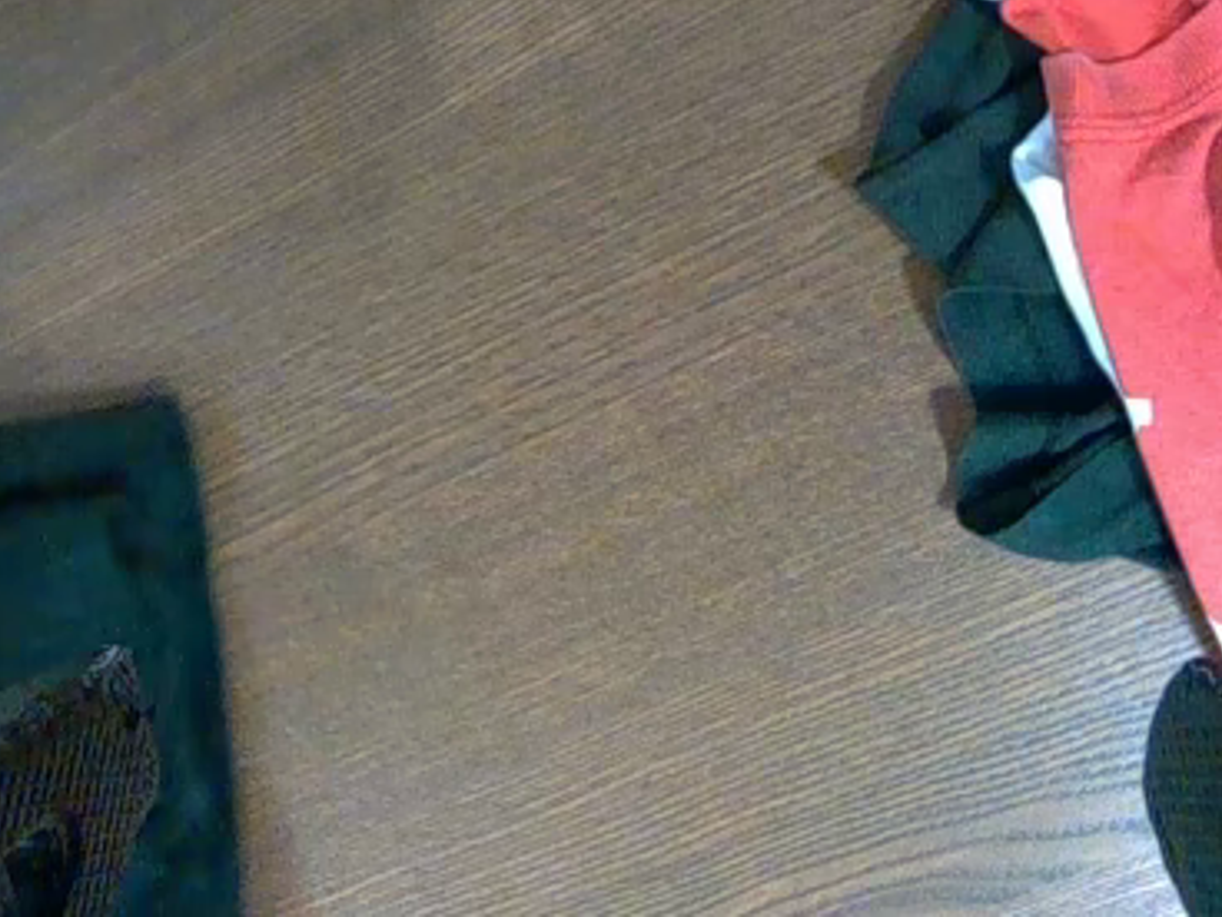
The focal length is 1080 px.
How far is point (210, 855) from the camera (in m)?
0.335
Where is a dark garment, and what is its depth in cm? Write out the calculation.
Location: (1050, 486)
Endpoints: (926, 41), (1067, 560)
Apparent size = √((1067 - 926)² + (560 - 41)²) = 538 px
True size ≈ 14.9 cm
Distance = focal length × true size / apparent size = 1080 × 14.9 / 538 = 29.9 cm
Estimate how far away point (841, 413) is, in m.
0.311
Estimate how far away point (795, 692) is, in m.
0.307
